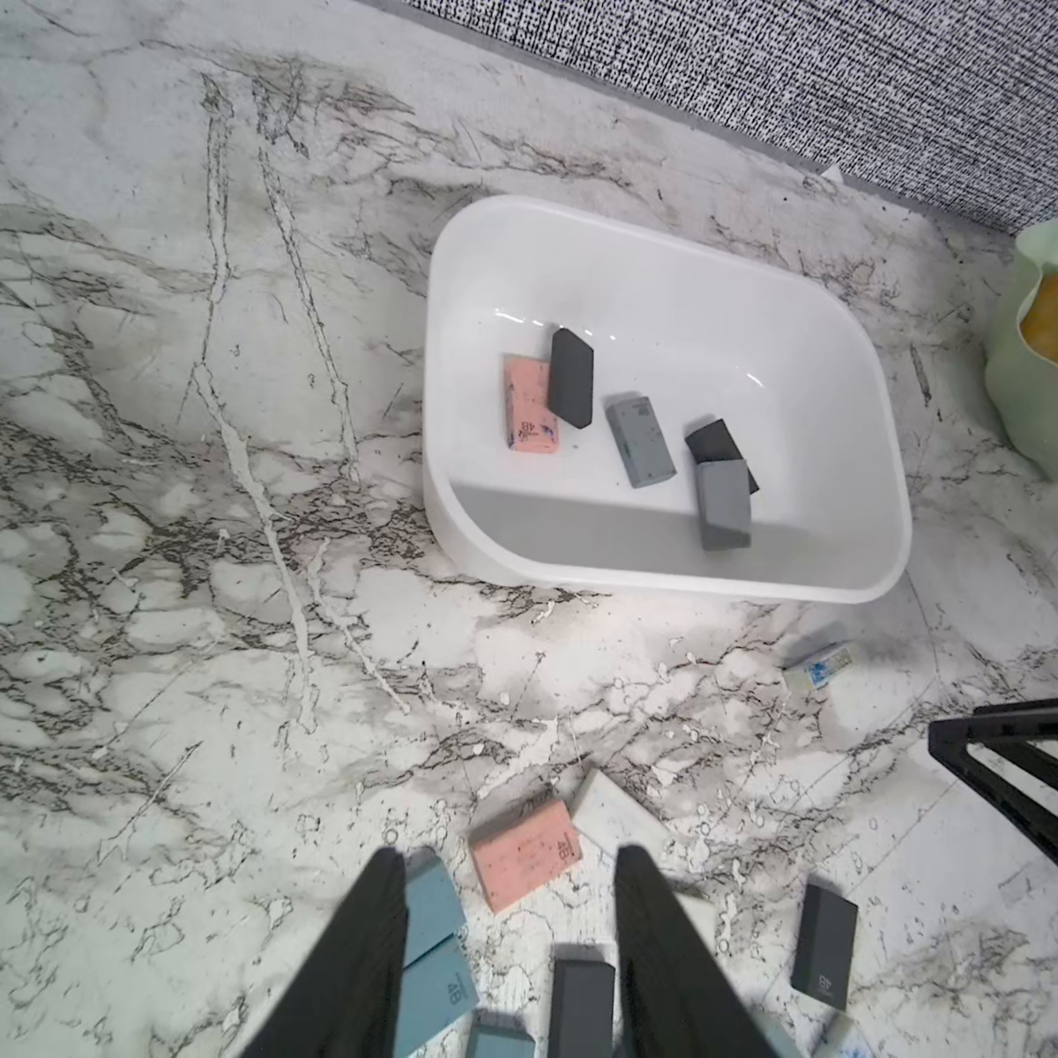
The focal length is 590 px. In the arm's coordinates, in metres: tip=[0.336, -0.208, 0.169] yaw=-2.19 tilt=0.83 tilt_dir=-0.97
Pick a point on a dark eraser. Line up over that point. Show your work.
Dark eraser: at (572, 354)
Going straight down, the gripper lands at: (363, 791)
Gap right in the picture ≈ 0.091 m
Gap up in the picture ≈ 0.193 m
Picture right, in the arm's axes = (cos(yaw), sin(yaw)) = (cos(-2.19), sin(-2.19)) = (-0.580, -0.814)
Picture up, in the arm's axes = (-sin(yaw), cos(yaw)) = (0.814, -0.580)
Move = gap right × picture right + gap up × picture up = 0.091 × (-0.580, -0.814) + 0.193 × (0.814, -0.580) = (0.104, -0.186) m
Goal = tip + move = (0.336, -0.208) + (0.104, -0.186) = (0.440, -0.394) m
Length of the move = √(0.104² + (-0.186)²) = 0.213 m
Lined up to begin with (within 0.02 m)? 0.213 ≥ 0.02, so no
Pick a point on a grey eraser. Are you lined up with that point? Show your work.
Grey eraser: at (649, 465)
Going straight down, the gripper lands at: (363, 791)
Gap right in the picture ≈ 0.135 m
Gap up in the picture ≈ 0.144 m
Picture right, in the arm's axes = (cos(yaw), sin(yaw)) = (cos(-2.19), sin(-2.19)) = (-0.580, -0.814)
Picture up, in the arm's axes = (-sin(yaw), cos(yaw)) = (0.814, -0.580)
Move = gap right × picture right + gap up × picture up = 0.135 × (-0.580, -0.814) + 0.144 × (0.814, -0.580) = (0.039, -0.193) m
Goal = tip + move = (0.336, -0.208) + (0.039, -0.193) = (0.375, -0.401) m
Length of the move = √(0.039² + (-0.193)²) = 0.197 m
Lined up (within 0.02 m)? 0.197 ≥ 0.02, so no
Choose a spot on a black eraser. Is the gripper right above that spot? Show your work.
Black eraser: at (713, 446)
Going straight down, the gripper lands at: (363, 791)
Gap right in the picture ≈ 0.177 m
Gap up in the picture ≈ 0.160 m
Picture right, in the arm's axes = (cos(yaw), sin(yaw)) = (cos(-2.19), sin(-2.19)) = (-0.580, -0.814)
Picture up, in the arm's axes = (-sin(yaw), cos(yaw)) = (0.814, -0.580)
Move = gap right × picture right + gap up × picture up = 0.177 × (-0.580, -0.814) + 0.160 × (0.814, -0.580) = (0.028, -0.237) m
Goal = tip + move = (0.336, -0.208) + (0.028, -0.237) = (0.364, -0.445) m
Length of the move = √(0.028² + (-0.237)²) = 0.239 m
Lined up (within 0.02 m)? 0.239 ≥ 0.02, so no
